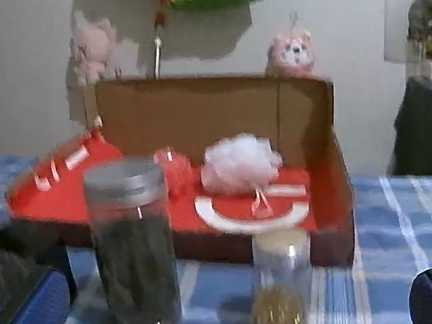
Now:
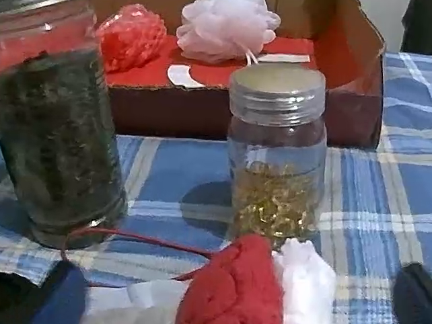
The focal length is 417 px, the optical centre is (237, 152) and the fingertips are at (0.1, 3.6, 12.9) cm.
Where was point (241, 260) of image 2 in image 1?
out of view
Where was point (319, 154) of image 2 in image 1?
[308, 278]
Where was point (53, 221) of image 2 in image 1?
out of view
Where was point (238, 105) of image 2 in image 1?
[257, 255]
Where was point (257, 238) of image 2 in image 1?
out of view
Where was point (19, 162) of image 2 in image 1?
[114, 286]
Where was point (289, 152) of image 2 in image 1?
[288, 277]
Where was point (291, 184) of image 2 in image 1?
[290, 298]
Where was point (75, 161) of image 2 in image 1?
[154, 287]
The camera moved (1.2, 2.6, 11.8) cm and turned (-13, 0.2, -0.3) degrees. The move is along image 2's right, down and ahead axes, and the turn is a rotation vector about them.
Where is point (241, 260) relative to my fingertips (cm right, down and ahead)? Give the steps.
Match in image 1: out of view, so can't triangulate
Depth ≈ 13.9 cm
Right of the camera = (x − centre x) × depth / focal length = (241 − 237) × 13.9 / 417 = 0.1 cm
Down from the camera = (y − centre y) × depth / focal length = (260 − 152) × 13.9 / 417 = 3.6 cm
Offset = (right, down, depth) − fingertips = (0.1, 3.6, 13.9) − (0.1, 3.6, 12.9) = (0.0, 0.0, 1.0) cm
Would closing now pinch that exact spot? maybe
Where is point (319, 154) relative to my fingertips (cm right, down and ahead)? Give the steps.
Match in image 1: (308, 278)
Lens distortion: too large to triangulate
Depth ≈ 17.7 cm
Right of the camera = (x − centre x) × depth / focal length = (319 − 237) × 17.7 / 417 = 3.5 cm
Down from the camera = (y − centre y) × depth / focal length = (154 − 152) × 17.7 / 417 = 0.1 cm
Offset = (right, down, depth) − fingertips = (3.5, 0.1, 17.7) − (0.1, 3.6, 12.9) = (3.4, -3.5, 4.8) cm
Would closing now pinch that exact spot? no
